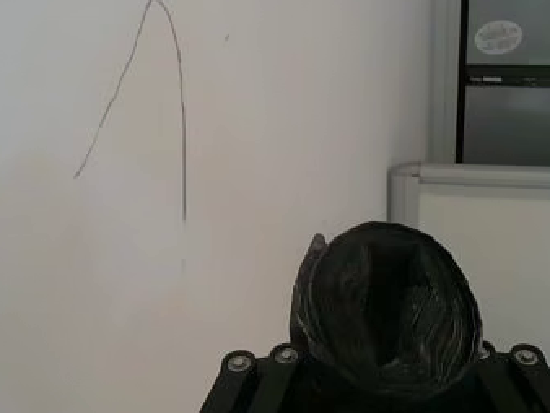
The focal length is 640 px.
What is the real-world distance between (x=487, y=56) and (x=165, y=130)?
3.529 feet

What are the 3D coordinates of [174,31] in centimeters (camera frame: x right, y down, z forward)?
(-4.9, -8.8, 33.7)

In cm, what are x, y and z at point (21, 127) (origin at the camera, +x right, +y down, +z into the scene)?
(-9.0, -2.8, 24.5)

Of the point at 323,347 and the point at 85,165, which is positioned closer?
the point at 323,347

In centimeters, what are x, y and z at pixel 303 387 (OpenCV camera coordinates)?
(0.7, 4.3, 15.1)

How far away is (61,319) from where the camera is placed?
0.272 m

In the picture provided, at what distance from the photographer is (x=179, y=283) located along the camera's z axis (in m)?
0.367

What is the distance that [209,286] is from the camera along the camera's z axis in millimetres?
402

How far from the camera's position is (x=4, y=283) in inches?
9.51

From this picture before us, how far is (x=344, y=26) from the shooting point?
663 millimetres

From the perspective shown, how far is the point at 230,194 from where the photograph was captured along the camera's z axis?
0.424m

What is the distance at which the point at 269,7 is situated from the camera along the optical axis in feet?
1.489

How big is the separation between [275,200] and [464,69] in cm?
89.3

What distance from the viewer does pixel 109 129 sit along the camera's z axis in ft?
0.962

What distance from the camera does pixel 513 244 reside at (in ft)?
3.343

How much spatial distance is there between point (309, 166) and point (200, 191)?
0.740 ft

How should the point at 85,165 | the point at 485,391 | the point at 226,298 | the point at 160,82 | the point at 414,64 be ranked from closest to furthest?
the point at 485,391, the point at 85,165, the point at 160,82, the point at 226,298, the point at 414,64

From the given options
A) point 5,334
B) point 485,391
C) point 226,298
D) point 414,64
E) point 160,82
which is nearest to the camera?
point 485,391

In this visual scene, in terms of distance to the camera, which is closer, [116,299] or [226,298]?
[116,299]

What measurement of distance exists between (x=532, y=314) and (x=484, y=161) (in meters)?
0.390

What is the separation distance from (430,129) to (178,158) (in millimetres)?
1025

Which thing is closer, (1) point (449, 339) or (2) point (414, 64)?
(1) point (449, 339)

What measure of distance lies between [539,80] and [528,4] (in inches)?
5.89
